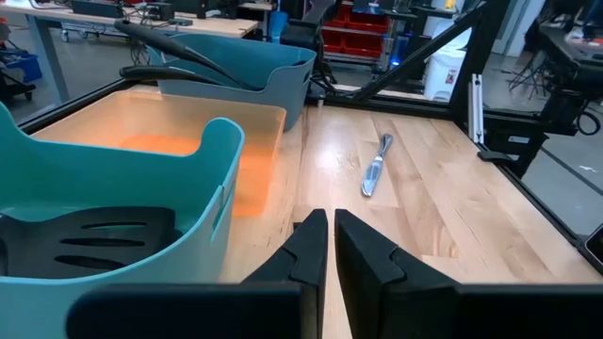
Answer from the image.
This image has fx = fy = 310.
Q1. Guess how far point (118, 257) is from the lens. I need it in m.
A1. 0.236

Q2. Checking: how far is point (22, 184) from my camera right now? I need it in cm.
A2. 28.6

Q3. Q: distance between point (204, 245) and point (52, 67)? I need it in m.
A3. 2.844

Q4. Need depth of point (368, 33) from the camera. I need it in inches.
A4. 135.3

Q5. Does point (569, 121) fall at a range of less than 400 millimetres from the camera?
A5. No.

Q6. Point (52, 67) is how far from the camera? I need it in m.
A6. 2.222

